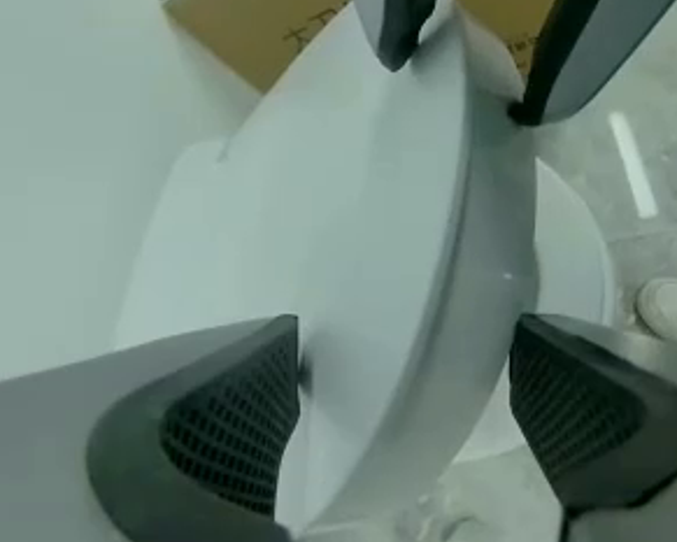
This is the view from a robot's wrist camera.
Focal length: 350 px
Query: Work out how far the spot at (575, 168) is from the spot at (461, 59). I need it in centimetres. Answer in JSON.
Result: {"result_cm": 74.4}
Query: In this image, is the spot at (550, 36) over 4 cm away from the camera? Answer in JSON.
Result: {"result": true}
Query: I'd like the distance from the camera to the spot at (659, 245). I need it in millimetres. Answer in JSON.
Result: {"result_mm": 520}
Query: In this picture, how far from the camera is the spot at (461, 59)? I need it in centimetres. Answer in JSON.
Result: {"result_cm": 8.3}
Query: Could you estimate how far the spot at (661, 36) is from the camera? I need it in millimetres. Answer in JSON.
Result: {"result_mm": 505}
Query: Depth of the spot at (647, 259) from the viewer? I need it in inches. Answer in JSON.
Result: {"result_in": 21.0}
